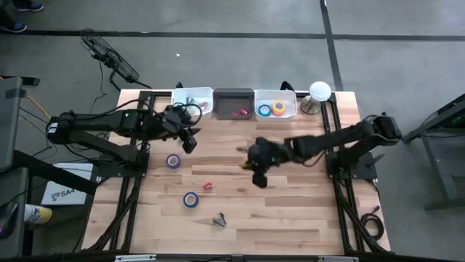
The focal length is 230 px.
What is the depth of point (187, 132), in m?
0.748
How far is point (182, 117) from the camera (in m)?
0.708
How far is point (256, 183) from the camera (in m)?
0.773
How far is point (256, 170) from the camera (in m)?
0.820
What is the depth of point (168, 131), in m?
0.632
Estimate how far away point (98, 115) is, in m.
0.652
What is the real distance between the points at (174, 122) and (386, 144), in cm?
62.1
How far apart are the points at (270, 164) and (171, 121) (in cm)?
36.2
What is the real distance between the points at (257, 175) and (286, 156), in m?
0.125
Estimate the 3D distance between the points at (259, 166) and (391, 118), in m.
0.429
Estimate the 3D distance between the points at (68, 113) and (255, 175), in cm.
59.5
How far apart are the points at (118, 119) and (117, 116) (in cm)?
1.2
